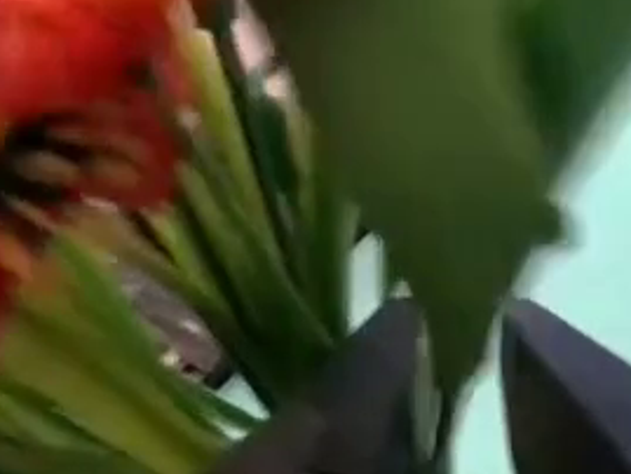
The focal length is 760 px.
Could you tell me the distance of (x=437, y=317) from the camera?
0.329 ft

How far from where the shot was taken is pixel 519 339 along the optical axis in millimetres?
91

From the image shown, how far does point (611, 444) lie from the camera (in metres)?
0.063

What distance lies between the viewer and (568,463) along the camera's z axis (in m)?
0.074

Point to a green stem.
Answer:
(444,390)

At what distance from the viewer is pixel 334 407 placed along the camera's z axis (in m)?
0.073

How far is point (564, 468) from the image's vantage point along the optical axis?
0.076 m

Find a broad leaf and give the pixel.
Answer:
(404, 127)
